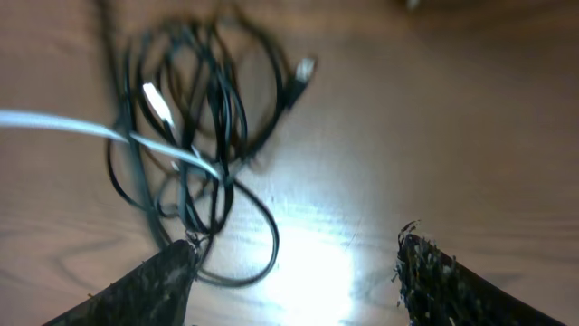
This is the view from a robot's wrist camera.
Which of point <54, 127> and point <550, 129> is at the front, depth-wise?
point <550, 129>
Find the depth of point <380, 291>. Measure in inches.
10.0
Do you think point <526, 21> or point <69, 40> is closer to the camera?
point <526, 21>
